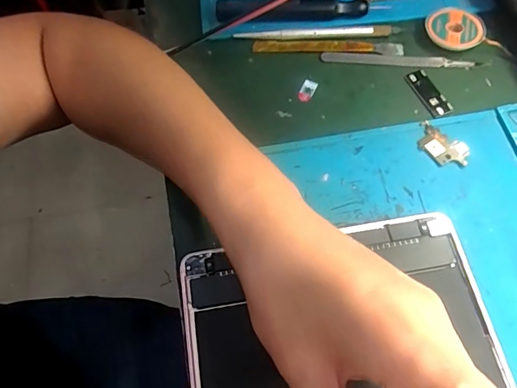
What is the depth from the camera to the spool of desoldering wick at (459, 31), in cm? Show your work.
Edges: (425, 29), (485, 29)
Real span across the view ~ 4.9 cm
Span in pixels = 485 - 425 = 60 px
Focal length ~ 430 px
Depth = focal length * real span / span in pixels = 430 * 4.9 / 60 = 35.1 cm
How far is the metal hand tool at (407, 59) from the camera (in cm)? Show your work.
Edges: (320, 57), (477, 64)
Real span across the view ~ 12.6 cm
Span in pixels = sqrt((477 - 320)**2 + (64 - 57)**2) = 157 px
Depth = focal length * real span / span in pixels = 430 * 12.6 / 157 = 34.5 cm
